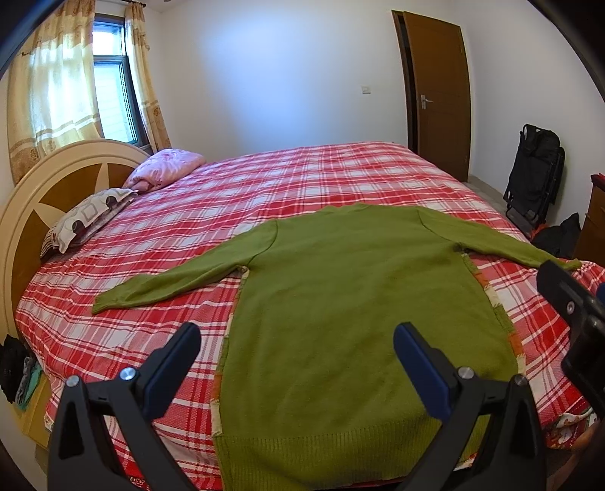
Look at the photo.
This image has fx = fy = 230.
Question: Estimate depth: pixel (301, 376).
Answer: Looks like 9.3 in.

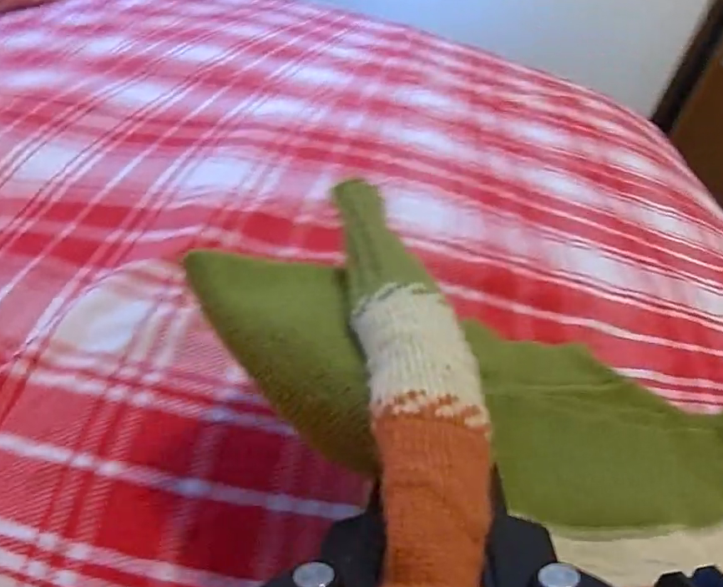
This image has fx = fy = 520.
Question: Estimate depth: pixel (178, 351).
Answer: Looks like 9.6 in.

